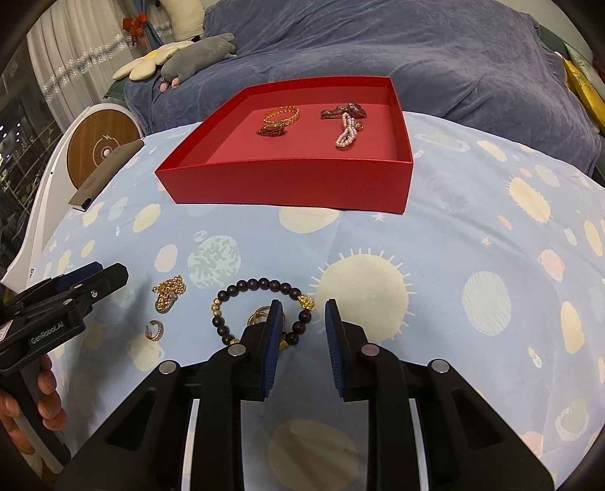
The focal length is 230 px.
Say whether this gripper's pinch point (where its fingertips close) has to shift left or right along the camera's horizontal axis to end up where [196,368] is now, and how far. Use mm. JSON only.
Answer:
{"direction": "left", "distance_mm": 41}

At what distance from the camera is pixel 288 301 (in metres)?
0.151

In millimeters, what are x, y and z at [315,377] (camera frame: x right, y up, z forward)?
(7, -77, 120)

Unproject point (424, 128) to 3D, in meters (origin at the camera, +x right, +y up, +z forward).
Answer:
(0.157, 0.150, 0.244)

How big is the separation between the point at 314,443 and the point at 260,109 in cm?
44.1

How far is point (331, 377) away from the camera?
11.8 cm

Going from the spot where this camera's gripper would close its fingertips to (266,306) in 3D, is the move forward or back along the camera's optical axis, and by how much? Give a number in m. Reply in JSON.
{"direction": "forward", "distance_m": 0.021}

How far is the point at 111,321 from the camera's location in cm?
16.1

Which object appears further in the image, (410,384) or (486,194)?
(486,194)

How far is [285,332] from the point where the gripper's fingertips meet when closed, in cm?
2.3

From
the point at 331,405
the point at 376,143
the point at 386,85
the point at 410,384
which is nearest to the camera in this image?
the point at 410,384

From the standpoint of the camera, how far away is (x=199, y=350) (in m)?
0.138

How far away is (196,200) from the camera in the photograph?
225mm

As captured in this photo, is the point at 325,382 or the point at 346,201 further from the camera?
the point at 346,201

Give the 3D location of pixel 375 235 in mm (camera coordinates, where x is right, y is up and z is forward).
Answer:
(54, 7, 169)

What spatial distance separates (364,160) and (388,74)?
639 millimetres

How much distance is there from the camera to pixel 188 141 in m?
0.238

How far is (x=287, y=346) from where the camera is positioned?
0.133 metres

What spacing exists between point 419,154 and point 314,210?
0.441 feet

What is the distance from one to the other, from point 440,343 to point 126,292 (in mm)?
265

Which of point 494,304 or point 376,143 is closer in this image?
point 494,304

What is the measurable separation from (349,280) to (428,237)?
0.070 meters

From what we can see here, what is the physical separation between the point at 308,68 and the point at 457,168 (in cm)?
65.6

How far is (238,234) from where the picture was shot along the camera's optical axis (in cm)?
19.3

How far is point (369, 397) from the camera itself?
6.3 centimetres

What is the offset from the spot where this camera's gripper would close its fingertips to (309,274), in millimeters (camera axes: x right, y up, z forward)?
(4, 16, 31)

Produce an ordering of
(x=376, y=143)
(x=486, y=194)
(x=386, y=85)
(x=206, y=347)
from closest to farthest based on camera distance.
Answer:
(x=206, y=347) → (x=486, y=194) → (x=376, y=143) → (x=386, y=85)
